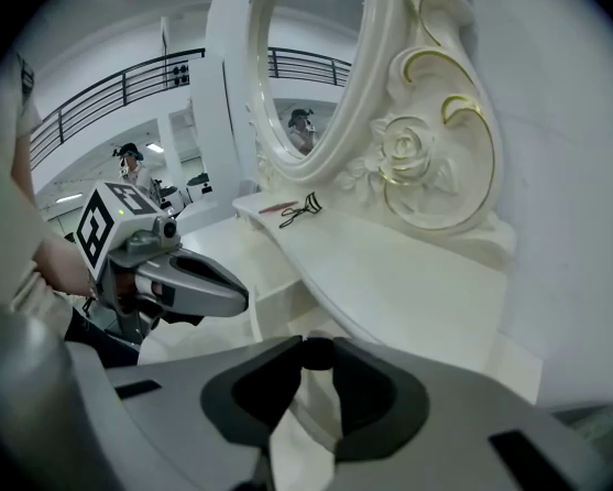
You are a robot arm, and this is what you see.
Q1. What's the z-distance of the small dark round knob at (318, 355) from the camera?
A1. 0.099 m

Q2. I'd like the distance from the camera to pixel (386, 280).
A2. 0.126 m

Q3. distance from the small dark round knob at (318, 355) to pixel (248, 192)?
A3. 1.020 m

Q4. Compute the depth of pixel (386, 122) in camera coordinates.
A4. 0.147 m

Q5. Pixel (232, 325) and pixel (248, 192): which is further from the camera?
A5. pixel (248, 192)

Q6. Report the depth value at pixel (328, 319).
A6. 0.189 m

